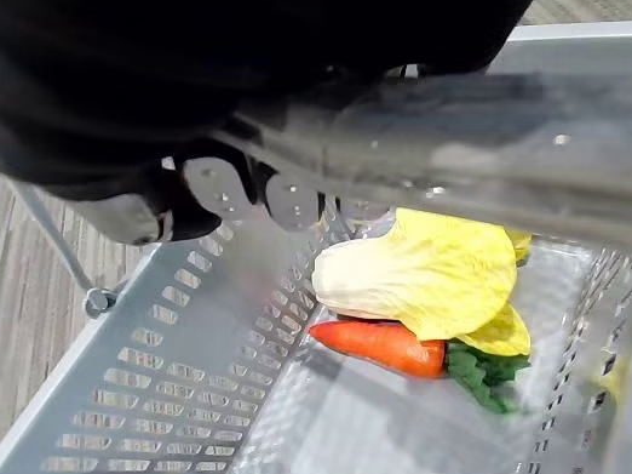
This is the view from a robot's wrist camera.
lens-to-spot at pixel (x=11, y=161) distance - 61mm
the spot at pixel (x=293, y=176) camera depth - 70mm
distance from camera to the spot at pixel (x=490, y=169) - 49mm
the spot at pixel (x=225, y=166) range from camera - 80mm
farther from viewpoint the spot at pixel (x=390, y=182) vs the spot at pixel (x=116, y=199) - the spot at pixel (x=116, y=199)
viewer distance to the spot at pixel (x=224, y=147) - 81mm
